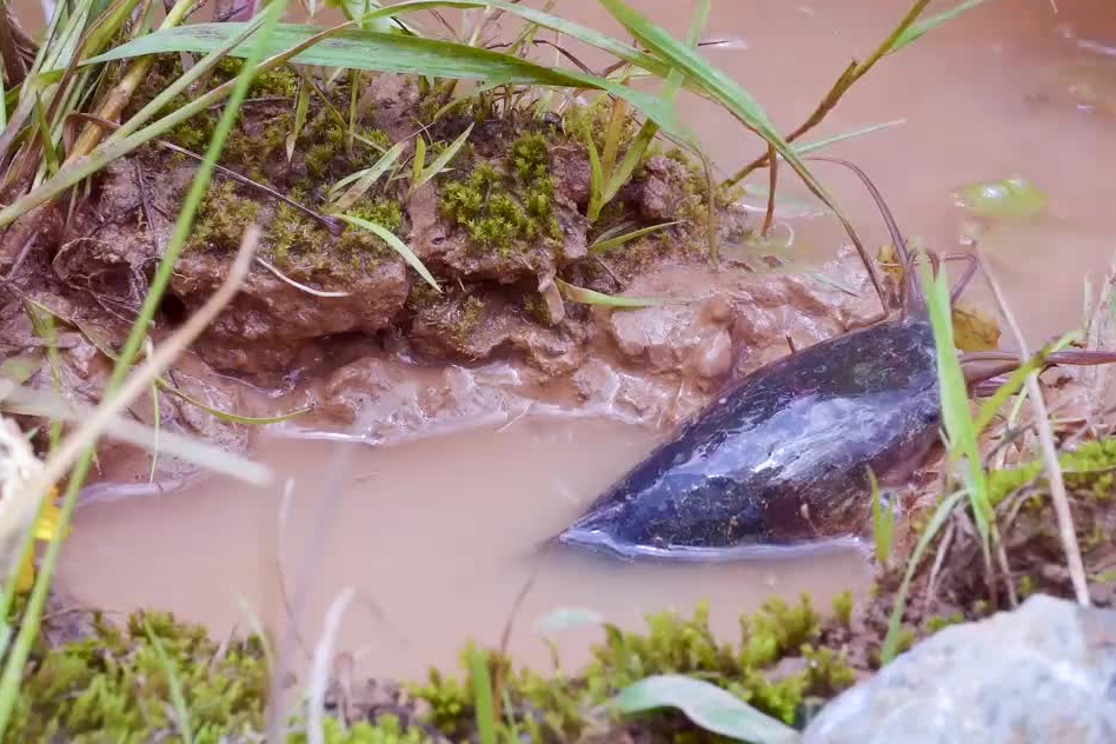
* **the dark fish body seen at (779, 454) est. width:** 1.4 in
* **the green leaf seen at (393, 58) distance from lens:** 10.0 in
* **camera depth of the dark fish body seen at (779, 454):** 10.7 in
